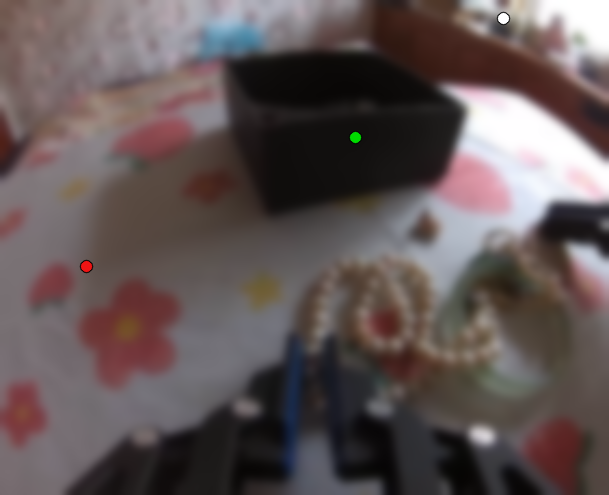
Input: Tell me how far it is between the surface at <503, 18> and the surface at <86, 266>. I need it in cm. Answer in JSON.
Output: {"value_cm": 205.1}
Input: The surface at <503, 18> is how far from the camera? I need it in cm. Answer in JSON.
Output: {"value_cm": 122.1}
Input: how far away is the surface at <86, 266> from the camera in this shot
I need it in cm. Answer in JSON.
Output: {"value_cm": 15.7}
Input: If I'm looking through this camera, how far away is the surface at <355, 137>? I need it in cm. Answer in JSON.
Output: {"value_cm": 16.0}
